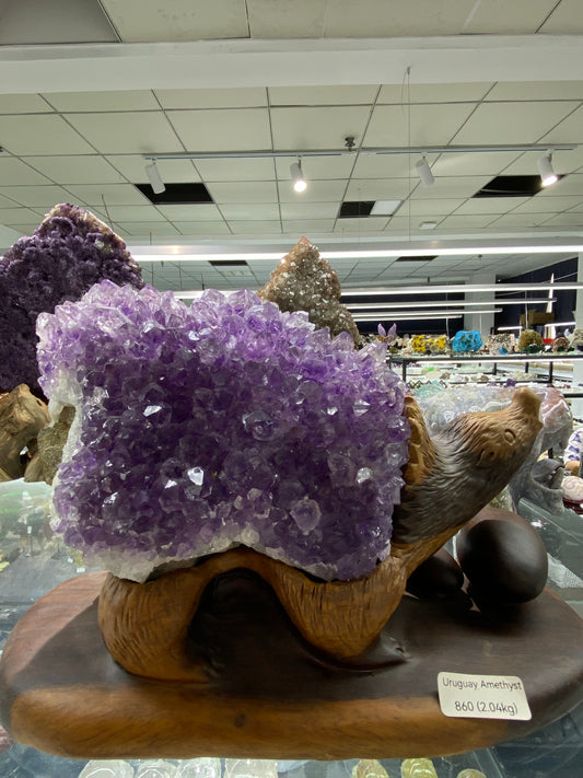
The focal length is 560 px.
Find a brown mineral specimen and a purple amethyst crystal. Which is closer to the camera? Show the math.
Brown mineral specimen: pixel (310, 289), depth: about 41.6 cm
Purple amethyst crystal: pixel (221, 432), depth: about 23.9 cm
Comparison: 23.9 < 41.6
Closer: purple amethyst crystal
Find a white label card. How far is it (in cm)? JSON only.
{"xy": [482, 696], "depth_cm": 25.7}
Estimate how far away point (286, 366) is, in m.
0.24
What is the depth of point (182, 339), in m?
0.24
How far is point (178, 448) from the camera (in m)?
0.23
